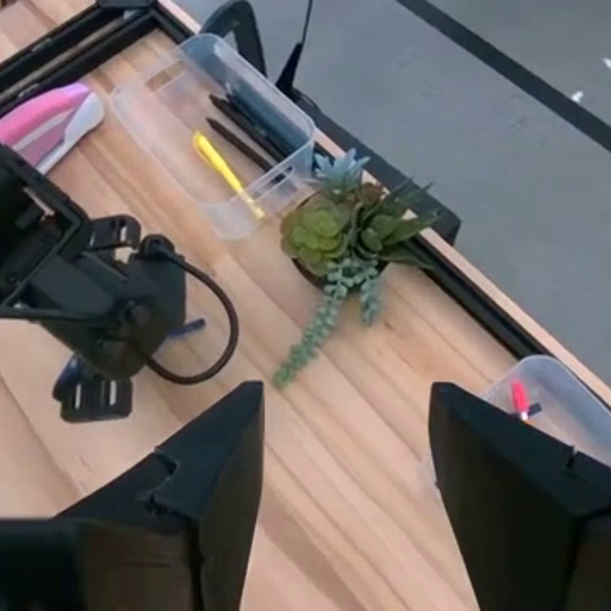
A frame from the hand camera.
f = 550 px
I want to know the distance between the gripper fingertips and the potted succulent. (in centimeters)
39.3
